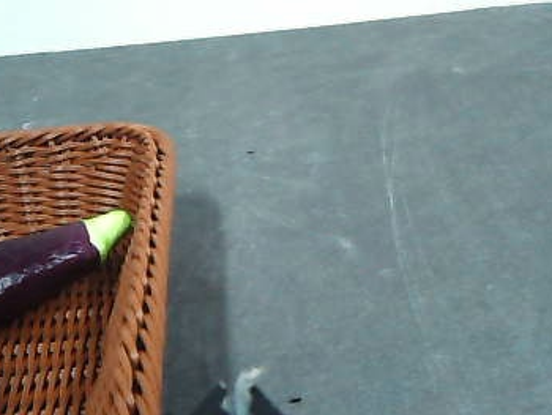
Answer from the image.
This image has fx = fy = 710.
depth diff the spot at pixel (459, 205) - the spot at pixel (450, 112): -12 centimeters
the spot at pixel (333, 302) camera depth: 34 centimeters
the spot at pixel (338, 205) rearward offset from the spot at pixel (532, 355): 12 centimeters
